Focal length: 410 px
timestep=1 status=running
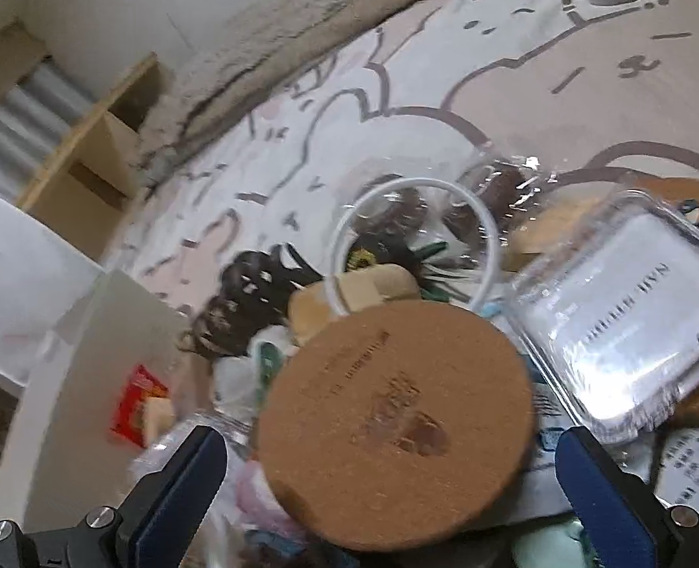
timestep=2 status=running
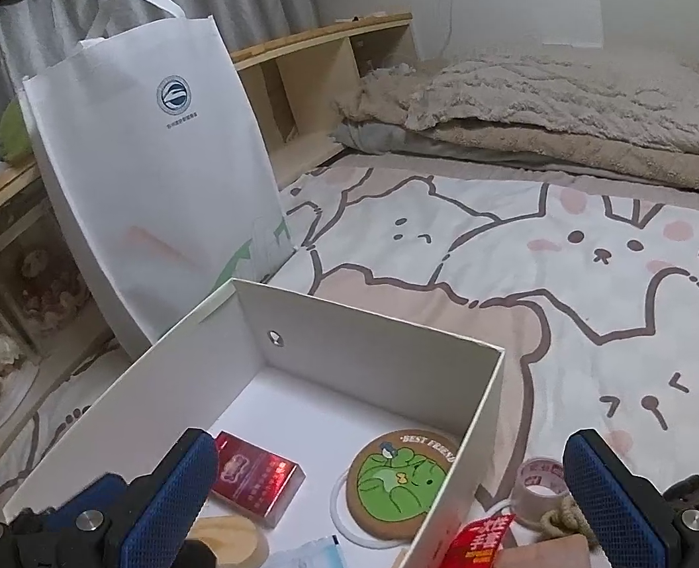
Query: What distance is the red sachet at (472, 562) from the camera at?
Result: About 0.195 m
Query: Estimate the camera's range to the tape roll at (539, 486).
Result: About 0.232 m
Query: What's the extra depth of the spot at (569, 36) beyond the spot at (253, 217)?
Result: About 0.321 m
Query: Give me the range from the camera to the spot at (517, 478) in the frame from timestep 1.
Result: About 0.101 m
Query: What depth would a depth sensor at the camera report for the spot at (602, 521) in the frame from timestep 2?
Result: About 0.070 m
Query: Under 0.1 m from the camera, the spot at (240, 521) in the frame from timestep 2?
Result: No
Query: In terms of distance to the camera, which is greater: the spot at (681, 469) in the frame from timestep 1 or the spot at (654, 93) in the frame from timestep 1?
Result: The spot at (654, 93) in the frame from timestep 1
